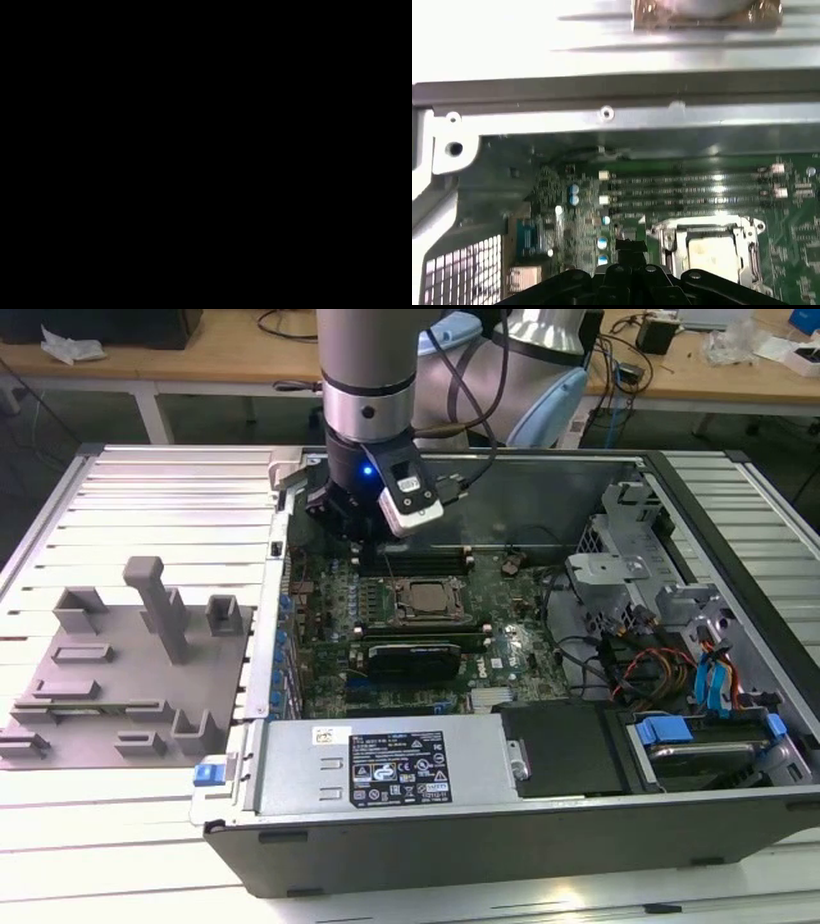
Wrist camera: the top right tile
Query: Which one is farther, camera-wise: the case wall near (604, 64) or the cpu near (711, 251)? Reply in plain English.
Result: The case wall, I'd say.
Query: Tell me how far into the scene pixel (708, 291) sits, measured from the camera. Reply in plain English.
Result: Approximately 0.100m.
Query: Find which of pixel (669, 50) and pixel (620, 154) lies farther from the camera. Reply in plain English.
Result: The more distant is pixel (669, 50).
